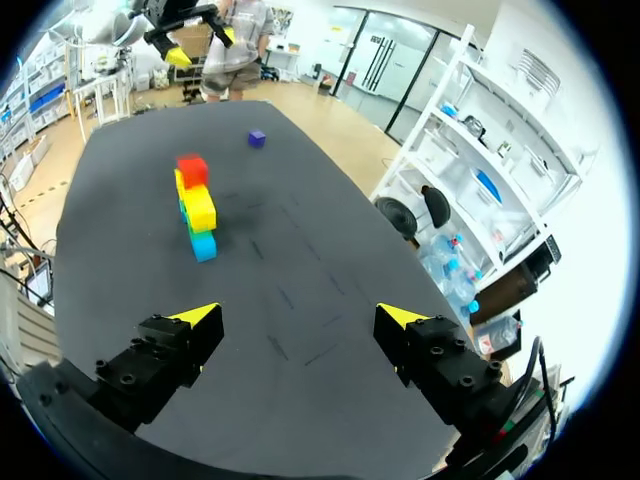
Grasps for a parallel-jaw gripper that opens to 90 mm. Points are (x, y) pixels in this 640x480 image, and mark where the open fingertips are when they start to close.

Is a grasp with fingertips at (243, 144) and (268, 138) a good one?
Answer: Yes

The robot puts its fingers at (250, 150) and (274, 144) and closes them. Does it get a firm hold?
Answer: No

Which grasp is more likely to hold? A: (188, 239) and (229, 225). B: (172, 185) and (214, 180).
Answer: B

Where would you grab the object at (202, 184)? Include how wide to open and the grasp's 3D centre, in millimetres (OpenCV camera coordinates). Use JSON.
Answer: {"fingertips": [[175, 196], [215, 184]], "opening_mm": 56, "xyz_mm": [-141, -54, 238]}

